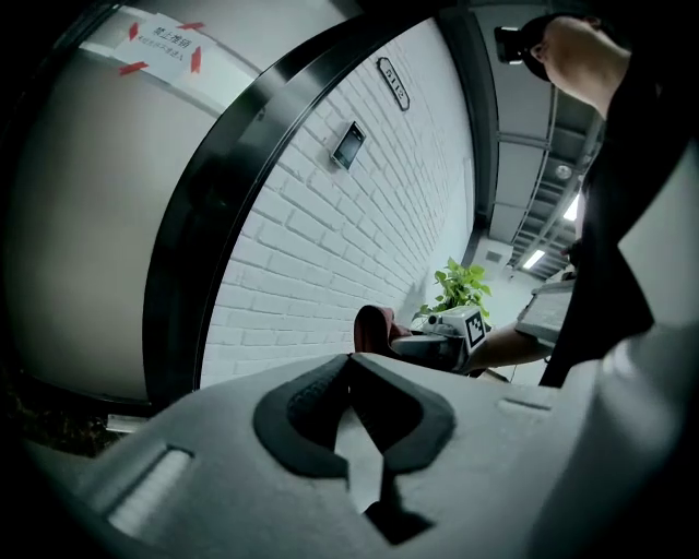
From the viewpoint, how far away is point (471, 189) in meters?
1.858

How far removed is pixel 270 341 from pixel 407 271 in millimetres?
962

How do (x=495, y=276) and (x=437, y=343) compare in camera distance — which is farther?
(x=495, y=276)

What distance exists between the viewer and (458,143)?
1.212 meters

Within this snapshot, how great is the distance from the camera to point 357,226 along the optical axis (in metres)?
0.621

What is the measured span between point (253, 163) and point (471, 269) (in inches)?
66.09

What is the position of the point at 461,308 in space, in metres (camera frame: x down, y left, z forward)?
(0.058, -0.215, 0.283)

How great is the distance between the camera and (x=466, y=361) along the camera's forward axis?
22.9 cm

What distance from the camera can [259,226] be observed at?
0.370 m

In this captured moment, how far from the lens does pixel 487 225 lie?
10.801ft

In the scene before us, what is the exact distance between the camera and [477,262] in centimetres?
339.9

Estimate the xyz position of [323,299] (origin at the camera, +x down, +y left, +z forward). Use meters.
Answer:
(0.082, 0.104, 0.627)

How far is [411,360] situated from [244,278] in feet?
1.375

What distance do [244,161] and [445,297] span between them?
1676 mm

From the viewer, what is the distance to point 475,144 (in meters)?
1.811

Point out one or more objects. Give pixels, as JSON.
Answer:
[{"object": "small plaque", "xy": [394, 83]}]

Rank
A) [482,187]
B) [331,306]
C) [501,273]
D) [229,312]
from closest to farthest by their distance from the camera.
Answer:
[229,312], [331,306], [482,187], [501,273]
